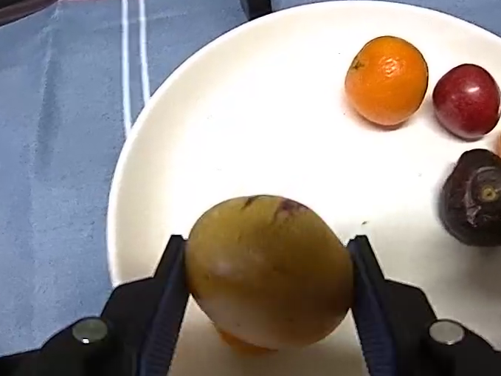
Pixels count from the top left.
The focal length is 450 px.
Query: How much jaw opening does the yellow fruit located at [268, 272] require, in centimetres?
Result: 4.0
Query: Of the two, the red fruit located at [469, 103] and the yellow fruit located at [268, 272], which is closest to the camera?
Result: yellow fruit
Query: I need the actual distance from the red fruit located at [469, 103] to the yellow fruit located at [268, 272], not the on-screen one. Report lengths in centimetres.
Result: 16.3
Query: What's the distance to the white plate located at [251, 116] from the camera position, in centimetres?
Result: 24.1
